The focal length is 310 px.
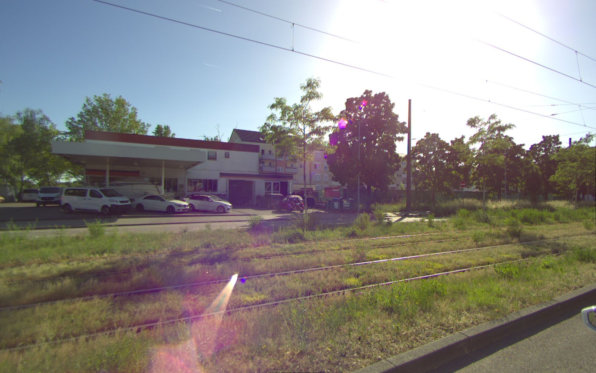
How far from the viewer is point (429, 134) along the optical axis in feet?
130

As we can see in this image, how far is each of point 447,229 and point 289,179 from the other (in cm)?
2888

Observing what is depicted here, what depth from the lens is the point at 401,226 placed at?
44.2 ft

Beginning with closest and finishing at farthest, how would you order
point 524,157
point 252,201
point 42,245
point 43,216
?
point 42,245, point 43,216, point 252,201, point 524,157

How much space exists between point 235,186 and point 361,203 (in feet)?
55.4

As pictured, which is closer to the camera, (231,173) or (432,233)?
(432,233)

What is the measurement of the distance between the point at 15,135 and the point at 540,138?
8260cm

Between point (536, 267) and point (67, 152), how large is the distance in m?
26.6

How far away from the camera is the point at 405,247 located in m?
8.48

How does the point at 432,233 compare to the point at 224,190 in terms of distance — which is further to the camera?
the point at 224,190

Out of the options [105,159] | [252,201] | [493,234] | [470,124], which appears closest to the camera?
[493,234]

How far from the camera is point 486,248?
848 cm

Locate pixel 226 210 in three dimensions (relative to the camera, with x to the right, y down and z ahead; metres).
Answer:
(-6.66, 1.89, 27.72)

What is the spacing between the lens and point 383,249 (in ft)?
27.6

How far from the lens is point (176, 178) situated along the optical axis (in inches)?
1356

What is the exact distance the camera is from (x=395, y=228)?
13138 millimetres

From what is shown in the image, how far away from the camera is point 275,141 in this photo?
13.4 metres

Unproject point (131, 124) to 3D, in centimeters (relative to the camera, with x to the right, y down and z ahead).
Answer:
(-3274, -1196, 5925)

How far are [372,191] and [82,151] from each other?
1173 inches

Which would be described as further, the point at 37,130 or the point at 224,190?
the point at 37,130

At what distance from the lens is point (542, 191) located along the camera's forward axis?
54115 millimetres

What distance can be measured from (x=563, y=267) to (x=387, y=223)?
8.62m

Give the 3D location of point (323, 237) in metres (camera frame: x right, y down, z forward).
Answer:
(0.82, 1.67, 10.77)
